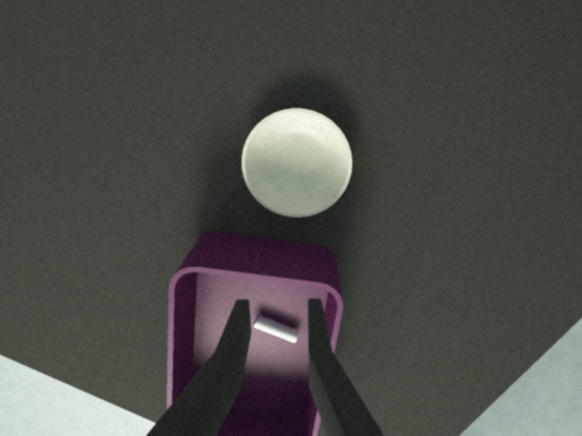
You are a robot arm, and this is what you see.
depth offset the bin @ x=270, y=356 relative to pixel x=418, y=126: 97 mm
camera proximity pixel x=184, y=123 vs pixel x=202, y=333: pixel x=184, y=123
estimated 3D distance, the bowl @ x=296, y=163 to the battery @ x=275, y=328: 185 mm
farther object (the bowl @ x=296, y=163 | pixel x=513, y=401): pixel x=513, y=401
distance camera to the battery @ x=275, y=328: 426 mm
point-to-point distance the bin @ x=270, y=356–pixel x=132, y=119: 299 mm
